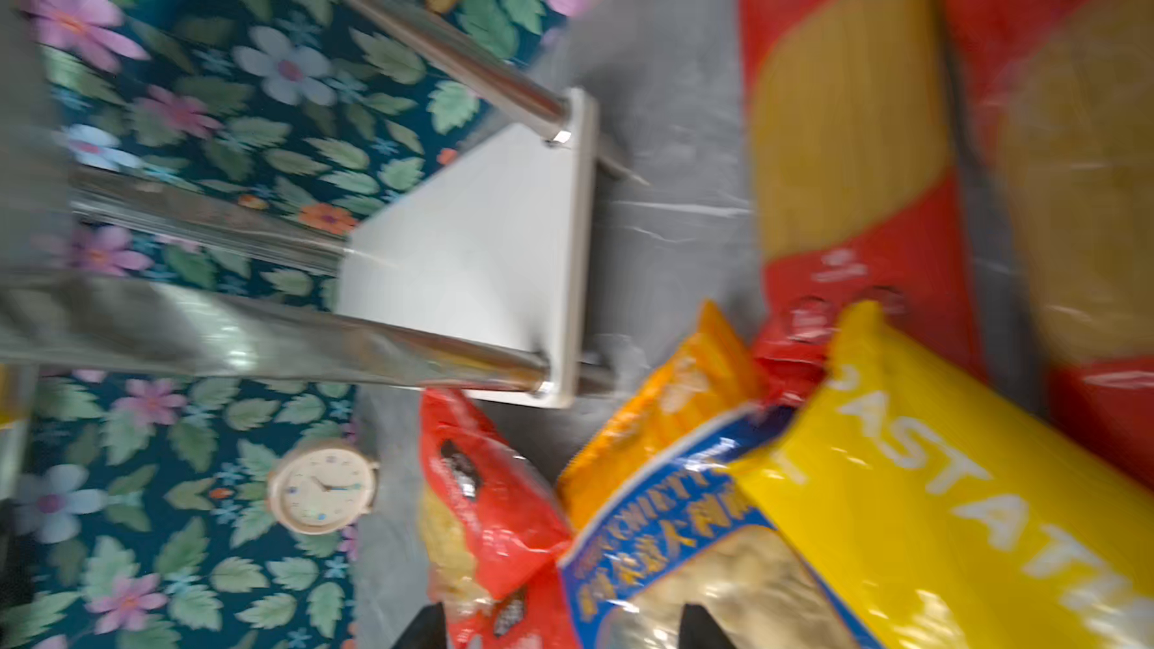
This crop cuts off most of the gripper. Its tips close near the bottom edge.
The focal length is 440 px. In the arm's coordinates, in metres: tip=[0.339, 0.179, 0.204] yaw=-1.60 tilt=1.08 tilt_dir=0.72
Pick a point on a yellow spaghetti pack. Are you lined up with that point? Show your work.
Yellow spaghetti pack: at (974, 540)
Spot straight below the gripper: (817, 560)
Error right in the picture ≈ 0.049 m
Error up in the picture ≈ 0.010 m
Picture right, in the arm's axes = (cos(yaw), sin(yaw)) = (cos(-1.60), sin(-1.60)) = (-0.029, -1.000)
Picture up, in the arm's axes = (-sin(yaw), cos(yaw)) = (1.000, -0.029)
Move = error right · picture right + error up · picture up = 0.049 · (-0.029, -1.000) + 0.010 · (1.000, -0.029) = (0.009, -0.049) m
Goal = tip + move = (0.339, 0.179) + (0.009, -0.049) = (0.348, 0.130) m
Length of the move = √(0.009² + (-0.049)²) = 0.050 m
Lined up (within 0.02 m)? 0.050 ≥ 0.02, so no
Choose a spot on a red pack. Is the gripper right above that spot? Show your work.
Red pack: at (492, 518)
Spot straight below the gripper: (817, 560)
Error right in the picture ≈ -0.198 m
Error up in the picture ≈ 0.008 m
Picture right, in the arm's axes = (cos(yaw), sin(yaw)) = (cos(-1.60), sin(-1.60)) = (-0.029, -1.000)
Picture up, in the arm's axes = (-sin(yaw), cos(yaw)) = (1.000, -0.029)
Move = error right · picture right + error up · picture up = -0.198 · (-0.029, -1.000) + 0.008 · (1.000, -0.029) = (0.014, 0.198) m
Goal = tip + move = (0.339, 0.179) + (0.014, 0.198) = (0.353, 0.377) m
Length of the move = √(0.014² + 0.198²) = 0.198 m
Lined up (within 0.02 m)? 0.198 ≥ 0.02, so no
